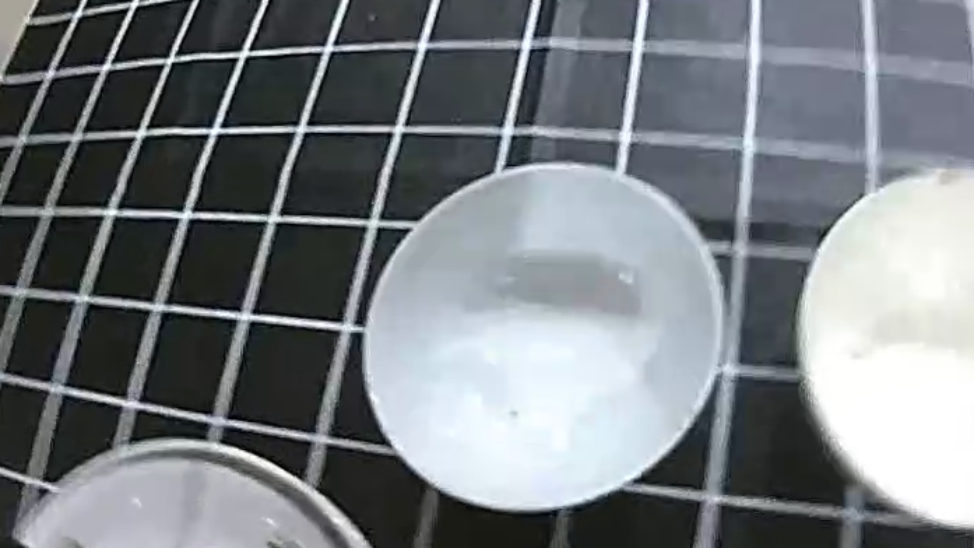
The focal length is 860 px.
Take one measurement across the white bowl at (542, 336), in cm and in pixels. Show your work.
True size ≈ 11.8 cm
Edge pixels: (413, 467), (675, 206)
Size in the image = √((675 − 413)² + (467 − 206)²) = 370 px
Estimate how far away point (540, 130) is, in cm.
35.1
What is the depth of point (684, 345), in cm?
26.5
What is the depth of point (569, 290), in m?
0.303
